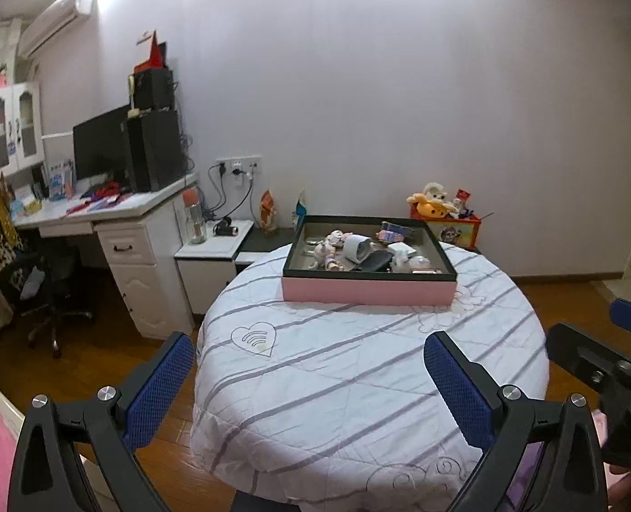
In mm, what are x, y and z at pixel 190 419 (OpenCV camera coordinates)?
(-490, 652, 885)

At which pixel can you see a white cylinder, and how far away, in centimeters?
(357, 246), 53.7 centimeters

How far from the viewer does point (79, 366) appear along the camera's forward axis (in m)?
1.009

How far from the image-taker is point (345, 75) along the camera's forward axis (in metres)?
1.132

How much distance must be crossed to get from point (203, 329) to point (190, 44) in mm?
1449

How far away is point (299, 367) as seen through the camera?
1.080 ft

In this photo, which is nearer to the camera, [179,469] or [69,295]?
[179,469]

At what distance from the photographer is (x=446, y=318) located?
0.397 metres

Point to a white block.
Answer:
(402, 249)

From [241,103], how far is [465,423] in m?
1.469

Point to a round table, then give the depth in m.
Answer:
(357, 363), 0.333 m

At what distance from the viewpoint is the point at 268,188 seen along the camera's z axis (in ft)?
4.676

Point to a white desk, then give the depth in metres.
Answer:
(131, 227), 0.947 metres

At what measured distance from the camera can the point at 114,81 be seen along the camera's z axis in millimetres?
1093

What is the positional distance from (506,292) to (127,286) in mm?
1413

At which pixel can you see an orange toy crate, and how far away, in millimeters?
(448, 223), 1199 millimeters

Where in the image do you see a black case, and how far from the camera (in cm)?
[375,262], 50.8 cm

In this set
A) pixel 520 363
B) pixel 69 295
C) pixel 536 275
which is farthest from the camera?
pixel 536 275

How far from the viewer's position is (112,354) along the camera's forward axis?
1.134 meters

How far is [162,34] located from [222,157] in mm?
861

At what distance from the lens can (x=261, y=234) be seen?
55.94 inches

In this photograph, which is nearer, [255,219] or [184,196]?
[184,196]

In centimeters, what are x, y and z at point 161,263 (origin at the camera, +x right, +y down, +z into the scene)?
(-67.1, 3.5, 108.0)
